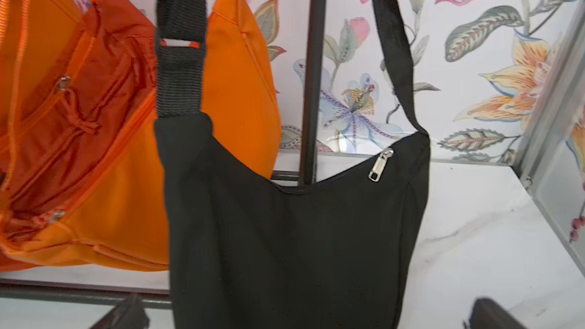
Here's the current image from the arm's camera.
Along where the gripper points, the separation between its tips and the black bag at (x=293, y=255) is 5.7 inches.
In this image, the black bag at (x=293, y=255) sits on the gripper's left.
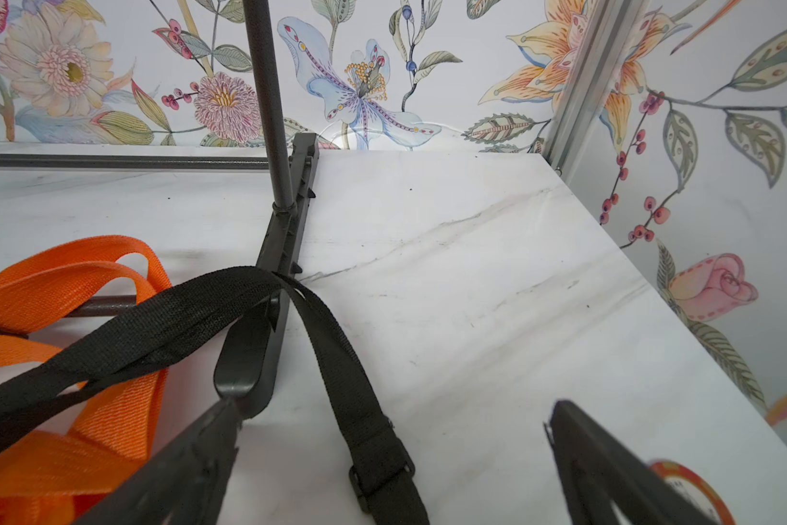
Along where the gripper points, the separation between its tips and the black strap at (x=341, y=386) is 2.7 inches.
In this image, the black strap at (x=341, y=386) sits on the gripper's left.
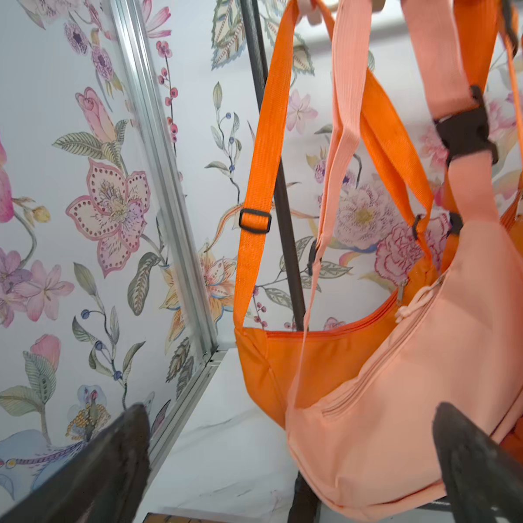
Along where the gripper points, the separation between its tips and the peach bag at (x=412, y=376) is 5.6 inches.
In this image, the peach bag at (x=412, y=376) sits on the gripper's right.
